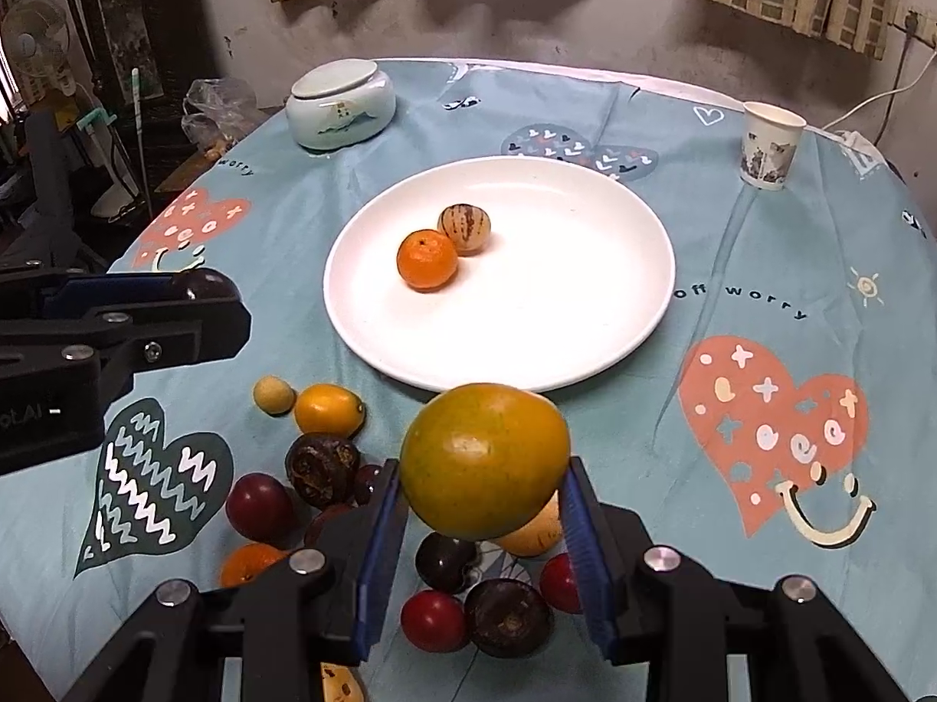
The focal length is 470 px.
To reach the white plate at pixel column 571, row 282, the paper cup would have to move horizontally in the image, toward the left.
Left/right direction to push the white plate at pixel column 571, row 282 to the blue cloth at pixel column 827, row 279: right.
In the frame, the yellow-green fruit at pixel column 486, row 452 relative to the paper cup is on the left.
With the paper cup as reference, camera depth of the yellow-green fruit at pixel column 486, row 452: closer.
Looking at the image, the yellow-green fruit at pixel column 486, row 452 is positioned relative to the white plate at pixel column 571, row 282 in this vertical direction: down.
toward the white plate at pixel column 571, row 282, the camera-relative depth direction for the yellow-green fruit at pixel column 486, row 452: farther
Pushing the blue cloth at pixel column 827, row 279 to the yellow-green fruit at pixel column 486, row 452 moves it, in depth from the camera, closer
